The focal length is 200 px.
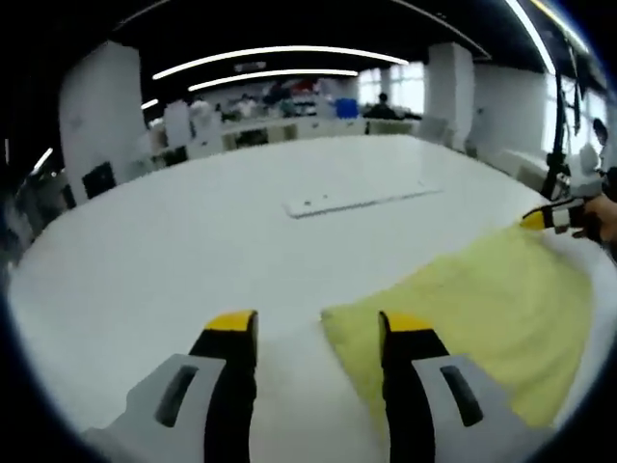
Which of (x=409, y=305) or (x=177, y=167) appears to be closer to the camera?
(x=409, y=305)

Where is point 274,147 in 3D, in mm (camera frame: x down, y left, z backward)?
(-288, 153, -698)

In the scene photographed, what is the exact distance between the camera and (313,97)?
5.147 m

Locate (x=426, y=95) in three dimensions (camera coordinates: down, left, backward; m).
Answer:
(-2.991, -2.533, -3.504)

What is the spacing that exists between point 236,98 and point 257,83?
0.762 meters

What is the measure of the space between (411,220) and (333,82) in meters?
6.468

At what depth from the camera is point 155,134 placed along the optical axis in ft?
4.866

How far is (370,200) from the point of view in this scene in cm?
30.0

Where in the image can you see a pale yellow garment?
(482, 309)

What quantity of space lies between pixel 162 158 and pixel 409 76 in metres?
5.618

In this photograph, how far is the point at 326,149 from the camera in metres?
0.608

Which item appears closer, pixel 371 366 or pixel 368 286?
pixel 371 366

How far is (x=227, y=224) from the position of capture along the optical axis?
0.264 metres

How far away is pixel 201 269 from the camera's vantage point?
0.189 metres

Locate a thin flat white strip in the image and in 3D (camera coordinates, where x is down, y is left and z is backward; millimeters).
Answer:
(357, 200), at (-39, -61, -302)

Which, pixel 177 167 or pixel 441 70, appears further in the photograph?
pixel 441 70

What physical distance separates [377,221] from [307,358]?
186mm

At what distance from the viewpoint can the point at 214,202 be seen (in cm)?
33.0

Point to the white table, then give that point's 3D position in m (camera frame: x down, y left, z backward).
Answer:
[193,242], at (0.021, 0.158, -0.230)

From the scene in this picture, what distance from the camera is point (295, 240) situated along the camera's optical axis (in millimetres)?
227
